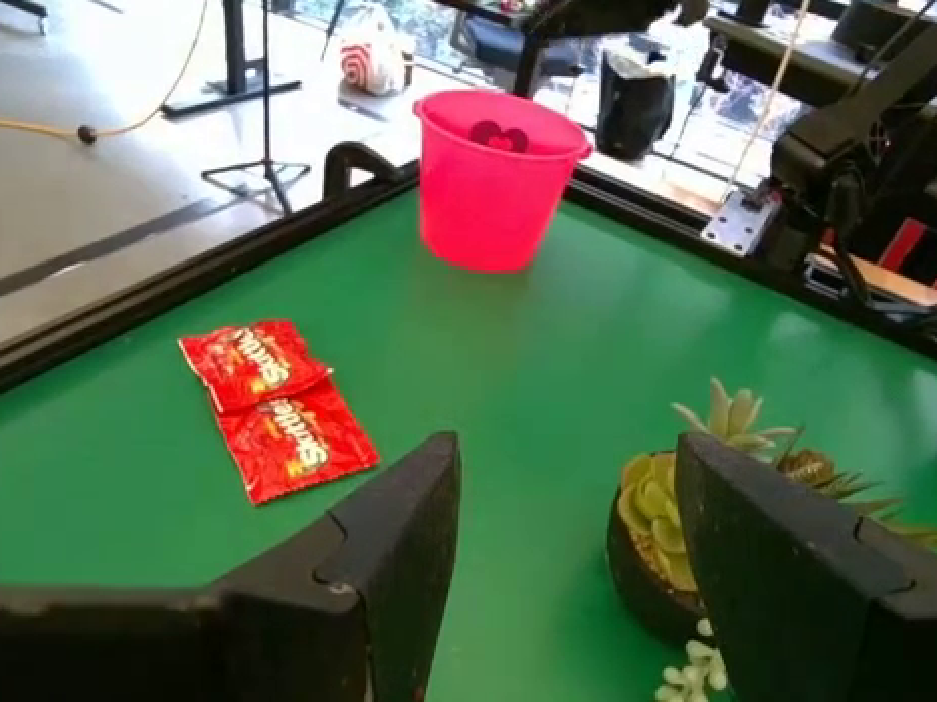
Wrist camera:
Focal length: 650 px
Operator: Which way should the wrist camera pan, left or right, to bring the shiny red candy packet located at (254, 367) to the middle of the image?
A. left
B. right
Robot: A
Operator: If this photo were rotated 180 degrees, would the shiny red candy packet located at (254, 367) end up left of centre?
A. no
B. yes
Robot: A
